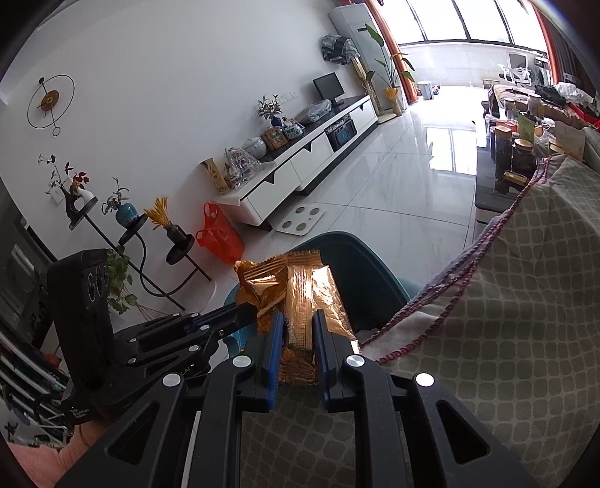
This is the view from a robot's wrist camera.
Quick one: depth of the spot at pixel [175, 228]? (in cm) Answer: The depth is 118.0cm.
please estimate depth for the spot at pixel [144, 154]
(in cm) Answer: The spot at pixel [144, 154] sits about 109.1cm away.
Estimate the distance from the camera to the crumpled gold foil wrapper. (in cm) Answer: Maybe 13.9cm.
